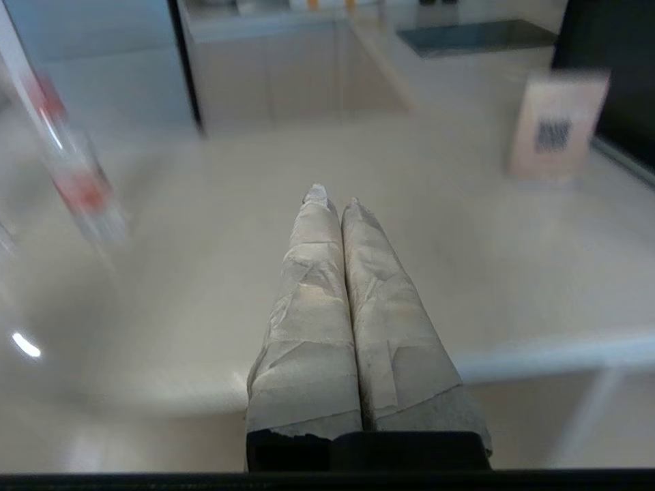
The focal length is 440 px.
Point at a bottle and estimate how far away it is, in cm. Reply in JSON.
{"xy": [73, 166], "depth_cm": 54.5}
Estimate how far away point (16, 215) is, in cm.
65.1
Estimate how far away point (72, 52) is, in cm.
175.2
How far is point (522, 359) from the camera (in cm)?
42.2
